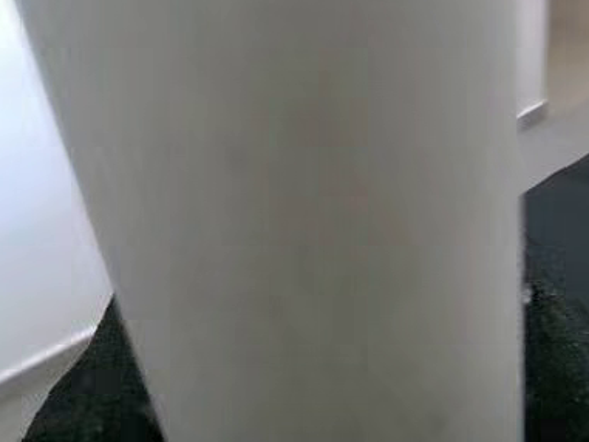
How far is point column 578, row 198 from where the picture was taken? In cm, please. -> 46.8 cm.
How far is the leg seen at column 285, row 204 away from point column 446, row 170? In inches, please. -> Looks like 0.6 in.
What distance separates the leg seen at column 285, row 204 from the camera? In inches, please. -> About 2.1 in.
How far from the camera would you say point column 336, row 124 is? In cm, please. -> 5.1 cm or so.
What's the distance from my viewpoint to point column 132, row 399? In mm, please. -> 63 mm.
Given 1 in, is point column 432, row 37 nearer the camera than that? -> No.
